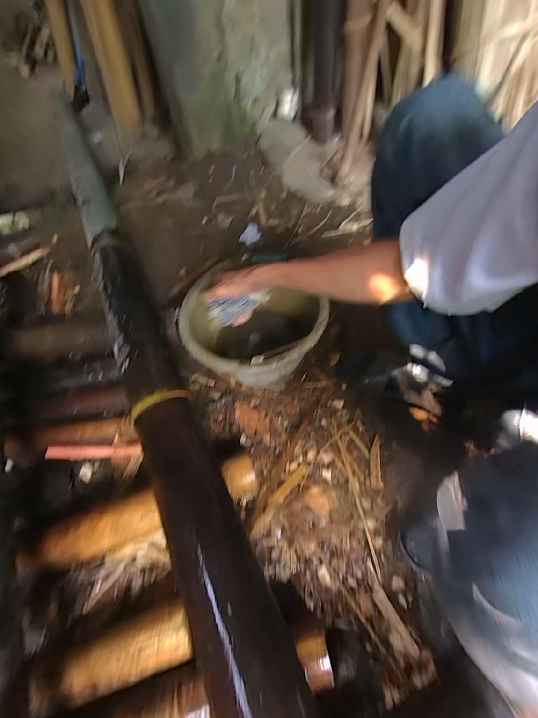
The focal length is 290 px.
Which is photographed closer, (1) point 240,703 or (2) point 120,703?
(1) point 240,703

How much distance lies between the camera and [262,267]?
1.510 feet

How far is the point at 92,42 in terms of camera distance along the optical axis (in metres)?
1.358

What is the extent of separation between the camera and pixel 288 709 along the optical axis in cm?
29.5

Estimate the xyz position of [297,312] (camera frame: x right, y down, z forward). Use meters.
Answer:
(0.069, -0.114, 0.707)

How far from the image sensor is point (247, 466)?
21.10 inches

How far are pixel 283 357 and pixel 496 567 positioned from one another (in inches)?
15.12

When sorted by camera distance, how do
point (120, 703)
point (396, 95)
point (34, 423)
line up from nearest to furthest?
point (120, 703)
point (34, 423)
point (396, 95)

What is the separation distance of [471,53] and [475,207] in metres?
0.964

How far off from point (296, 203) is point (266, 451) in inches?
33.59

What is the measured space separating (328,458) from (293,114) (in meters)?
1.293

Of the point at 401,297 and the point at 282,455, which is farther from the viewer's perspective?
the point at 282,455

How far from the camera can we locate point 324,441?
1.978ft

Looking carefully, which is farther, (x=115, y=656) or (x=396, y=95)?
(x=396, y=95)

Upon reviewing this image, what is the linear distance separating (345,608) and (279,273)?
536 millimetres

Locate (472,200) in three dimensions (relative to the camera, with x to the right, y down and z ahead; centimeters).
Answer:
(17.8, -13.9, 25.4)

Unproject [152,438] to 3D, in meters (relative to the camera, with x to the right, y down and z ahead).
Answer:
(-0.175, 0.120, 0.435)

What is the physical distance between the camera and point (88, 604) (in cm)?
45.8

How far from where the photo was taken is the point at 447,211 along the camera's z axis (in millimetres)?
284

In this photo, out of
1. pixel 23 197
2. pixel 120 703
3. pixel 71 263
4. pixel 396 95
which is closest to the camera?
pixel 120 703

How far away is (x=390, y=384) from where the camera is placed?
56.4 cm

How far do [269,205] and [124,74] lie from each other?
1.127m

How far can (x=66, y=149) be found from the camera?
118.0cm
